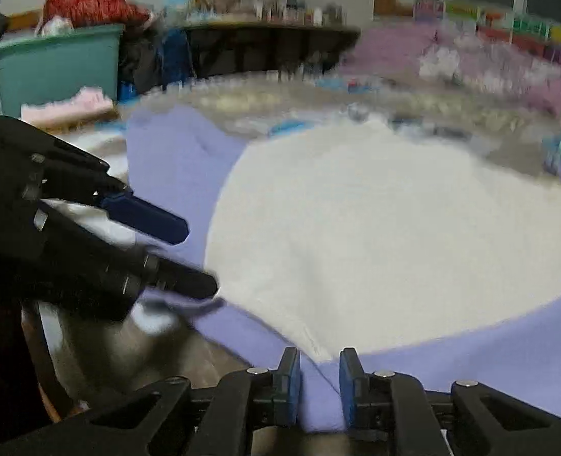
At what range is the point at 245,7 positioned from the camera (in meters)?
1.845

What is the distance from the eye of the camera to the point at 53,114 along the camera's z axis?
0.487m

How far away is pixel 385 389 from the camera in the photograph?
8.9 centimetres

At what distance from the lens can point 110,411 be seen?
0.228ft

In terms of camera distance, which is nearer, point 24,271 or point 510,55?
point 24,271

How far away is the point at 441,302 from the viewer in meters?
0.197

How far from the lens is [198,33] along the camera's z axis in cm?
144.6

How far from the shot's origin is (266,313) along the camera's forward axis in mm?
185

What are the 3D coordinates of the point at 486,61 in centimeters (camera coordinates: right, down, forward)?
(80.8, -70.2, 127.5)

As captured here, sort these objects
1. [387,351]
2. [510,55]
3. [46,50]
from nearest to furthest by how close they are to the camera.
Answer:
[387,351]
[46,50]
[510,55]

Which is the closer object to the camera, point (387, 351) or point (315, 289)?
point (387, 351)

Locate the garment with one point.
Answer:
[399,239]

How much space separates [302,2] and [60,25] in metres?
1.528

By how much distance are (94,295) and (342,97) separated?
0.737 m

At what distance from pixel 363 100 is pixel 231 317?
684 millimetres

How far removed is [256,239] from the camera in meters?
0.242

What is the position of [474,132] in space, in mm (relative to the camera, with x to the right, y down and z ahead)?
(339, -178, 599)

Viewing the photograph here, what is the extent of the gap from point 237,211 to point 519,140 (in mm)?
600
